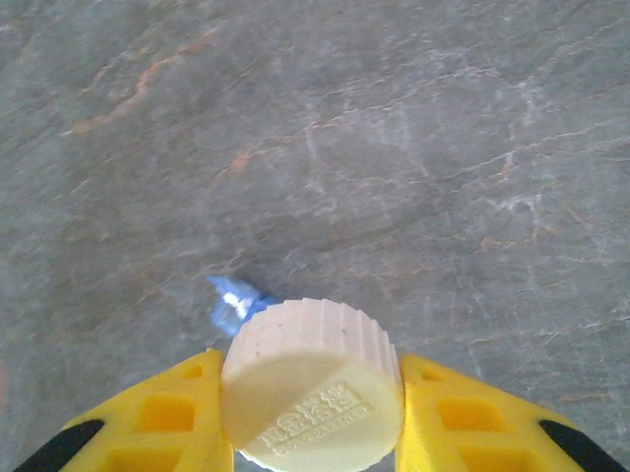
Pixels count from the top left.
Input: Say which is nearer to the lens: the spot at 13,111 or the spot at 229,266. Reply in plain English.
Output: The spot at 229,266, by the look of it.
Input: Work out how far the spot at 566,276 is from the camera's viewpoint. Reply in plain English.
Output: Maybe 24.8 centimeters.
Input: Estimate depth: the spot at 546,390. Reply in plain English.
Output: 26.0 centimeters or so.
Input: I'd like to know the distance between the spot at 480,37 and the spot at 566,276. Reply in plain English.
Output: Roughly 16.4 centimeters.
